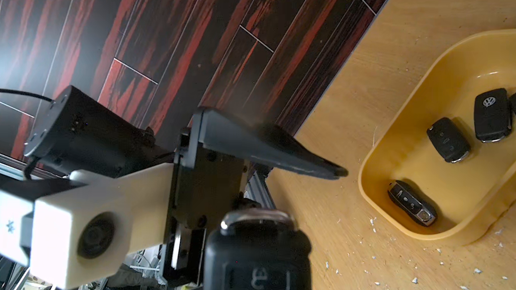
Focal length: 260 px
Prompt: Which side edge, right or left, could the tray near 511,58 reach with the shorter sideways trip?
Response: Right

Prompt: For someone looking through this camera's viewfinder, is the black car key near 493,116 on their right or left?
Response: Right

